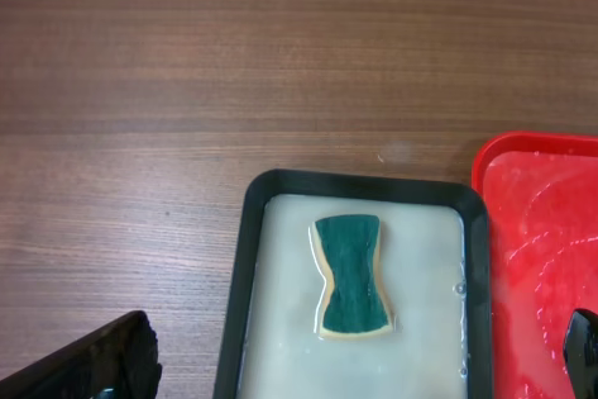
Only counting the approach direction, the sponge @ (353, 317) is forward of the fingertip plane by 0.154 m.
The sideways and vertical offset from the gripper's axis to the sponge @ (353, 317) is 0.005 m left and 0.143 m down.
